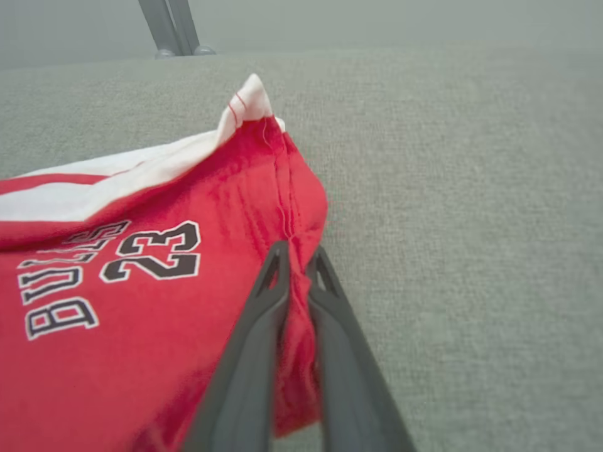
Operator: Where along the depth axis is the spot at pixel <527, 69>, counting from the camera? Tell me briefly.
Robot: I'd estimate 23.4 cm.
Operator: Where along the depth axis is the spot at pixel <588, 261>, counting from the camera? Tell me briefly.
Robot: I'd estimate 13.9 cm.
Operator: Where along the depth axis is the spot at pixel <4, 235>, counting from the camera? Tell me briefly.
Robot: I'd estimate 11.3 cm.
Operator: Where along the depth axis is the spot at pixel <363, 248>, counting from the camera? Tell me briefly.
Robot: I'd estimate 14.0 cm.
